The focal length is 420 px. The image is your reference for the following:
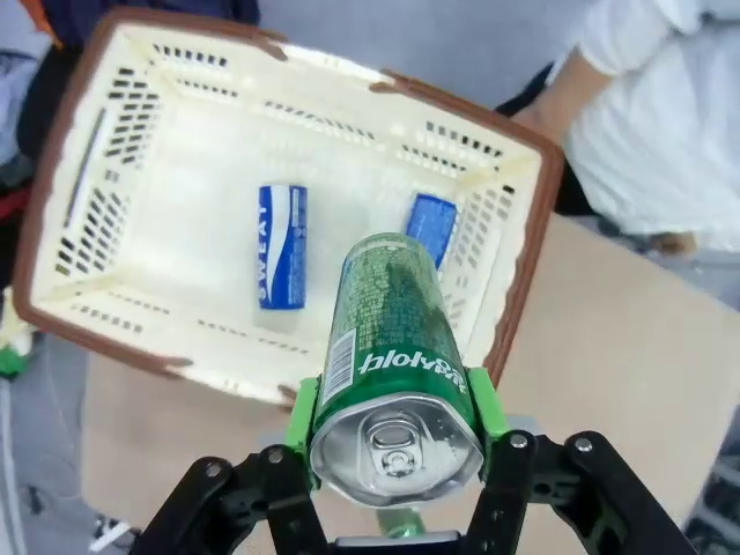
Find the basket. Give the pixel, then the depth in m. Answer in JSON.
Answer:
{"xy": [186, 149], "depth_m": 0.443}

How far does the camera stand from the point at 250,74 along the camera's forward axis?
32.5cm

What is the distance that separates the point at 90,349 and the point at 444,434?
269mm

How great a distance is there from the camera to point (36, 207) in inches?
9.52

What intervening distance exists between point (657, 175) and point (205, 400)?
65.9cm

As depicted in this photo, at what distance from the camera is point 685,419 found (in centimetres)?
62.4

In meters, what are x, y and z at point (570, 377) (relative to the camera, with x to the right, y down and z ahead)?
(0.293, 0.137, 0.559)

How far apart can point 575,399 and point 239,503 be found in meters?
0.587

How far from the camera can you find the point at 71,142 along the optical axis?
0.253 metres

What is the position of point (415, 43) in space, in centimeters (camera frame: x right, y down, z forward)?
(15.5, -84.3, 129.6)

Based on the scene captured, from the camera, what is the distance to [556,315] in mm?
545

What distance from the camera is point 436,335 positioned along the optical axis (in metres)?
0.144

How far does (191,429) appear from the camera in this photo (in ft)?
1.558

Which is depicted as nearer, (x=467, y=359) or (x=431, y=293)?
(x=431, y=293)

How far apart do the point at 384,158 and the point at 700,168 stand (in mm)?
404

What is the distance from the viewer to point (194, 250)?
0.456 meters

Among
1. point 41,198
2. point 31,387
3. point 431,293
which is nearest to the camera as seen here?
point 431,293

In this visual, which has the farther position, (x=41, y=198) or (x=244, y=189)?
(x=244, y=189)
